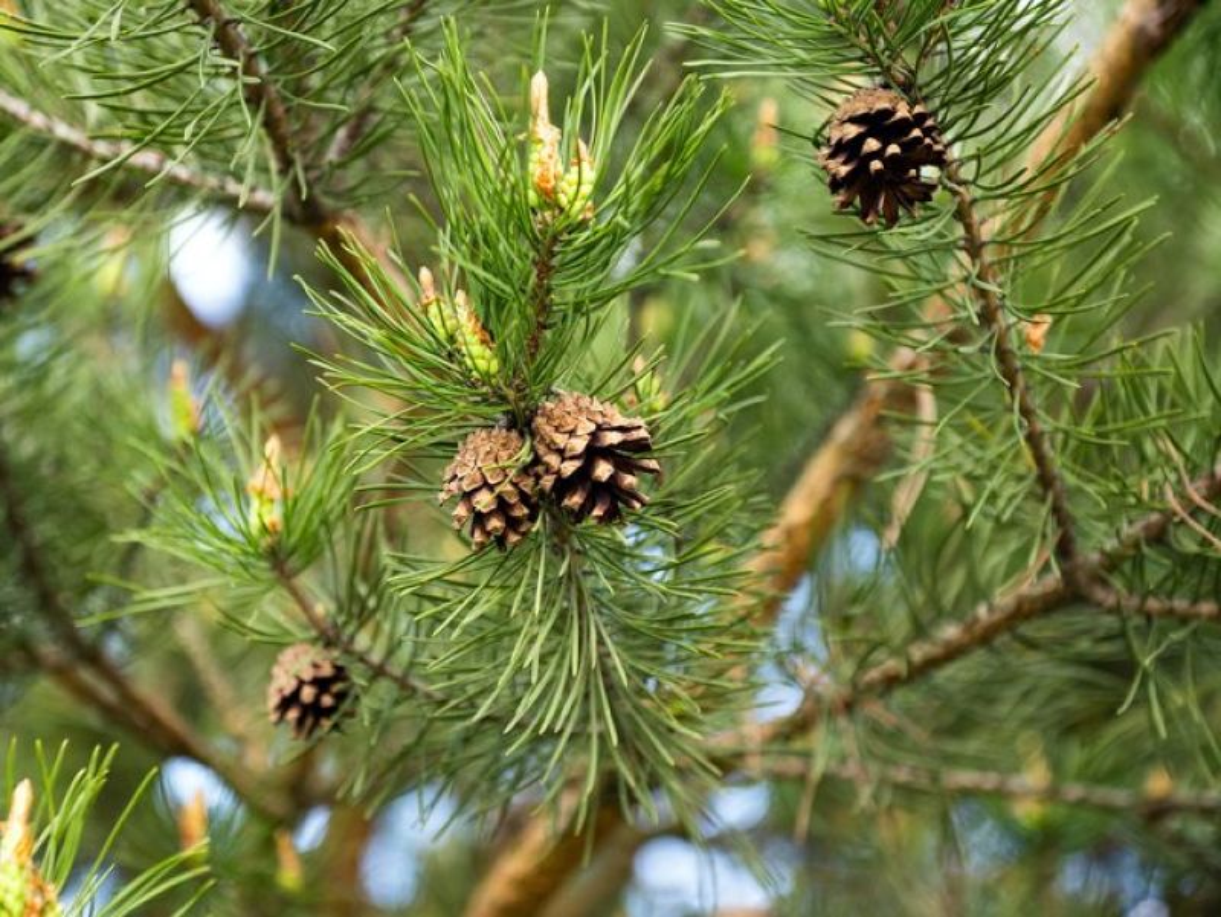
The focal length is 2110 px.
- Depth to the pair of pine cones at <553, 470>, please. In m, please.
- 0.666 m
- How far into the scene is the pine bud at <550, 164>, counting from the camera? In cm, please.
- 64.4 cm
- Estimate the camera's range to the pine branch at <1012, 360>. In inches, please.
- 29.2 in
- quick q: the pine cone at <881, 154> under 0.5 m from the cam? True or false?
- false
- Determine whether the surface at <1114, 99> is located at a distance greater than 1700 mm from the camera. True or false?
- false
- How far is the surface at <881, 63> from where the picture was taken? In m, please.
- 0.685 m
